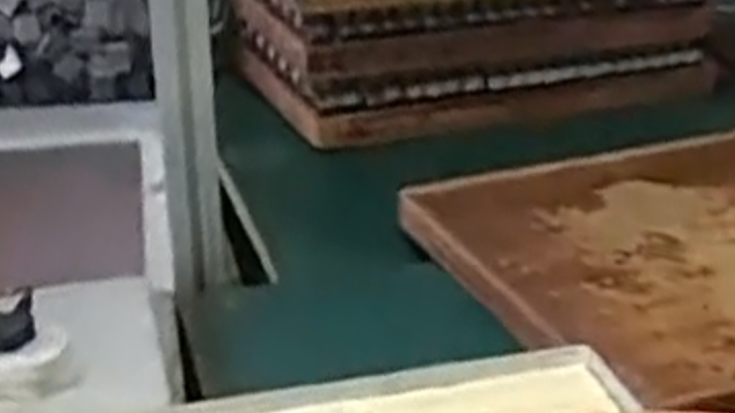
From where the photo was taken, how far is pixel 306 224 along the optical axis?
41.83 inches

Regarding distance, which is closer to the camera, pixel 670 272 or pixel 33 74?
pixel 670 272

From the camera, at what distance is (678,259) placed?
3.216ft

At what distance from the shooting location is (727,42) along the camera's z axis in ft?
4.411

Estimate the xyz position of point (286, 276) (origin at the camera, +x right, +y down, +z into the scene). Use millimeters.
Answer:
(-65, 57, 1014)

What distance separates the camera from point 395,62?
123.5cm

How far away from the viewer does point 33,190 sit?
1311 millimetres

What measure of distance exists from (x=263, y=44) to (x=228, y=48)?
154 millimetres

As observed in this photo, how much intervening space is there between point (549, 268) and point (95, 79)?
0.634 meters

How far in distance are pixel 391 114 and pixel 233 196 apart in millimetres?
216

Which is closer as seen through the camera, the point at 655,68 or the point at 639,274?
the point at 639,274

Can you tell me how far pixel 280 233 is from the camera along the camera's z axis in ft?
3.439

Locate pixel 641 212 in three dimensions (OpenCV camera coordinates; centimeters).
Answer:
(23.9, 0.6, 105.5)

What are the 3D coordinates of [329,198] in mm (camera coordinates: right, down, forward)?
(-34, -8, 1119)

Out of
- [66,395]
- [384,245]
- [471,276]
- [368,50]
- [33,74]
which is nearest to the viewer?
[66,395]

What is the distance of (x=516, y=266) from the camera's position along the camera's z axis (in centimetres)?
95.5

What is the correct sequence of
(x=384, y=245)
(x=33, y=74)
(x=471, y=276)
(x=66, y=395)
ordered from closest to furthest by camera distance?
(x=66, y=395) → (x=471, y=276) → (x=384, y=245) → (x=33, y=74)

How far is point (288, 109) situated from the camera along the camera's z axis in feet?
4.123

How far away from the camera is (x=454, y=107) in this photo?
1238mm

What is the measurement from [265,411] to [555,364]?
180mm

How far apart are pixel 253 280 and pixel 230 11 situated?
1.613 ft

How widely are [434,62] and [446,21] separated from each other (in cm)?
5.1

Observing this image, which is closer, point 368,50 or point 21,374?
point 21,374
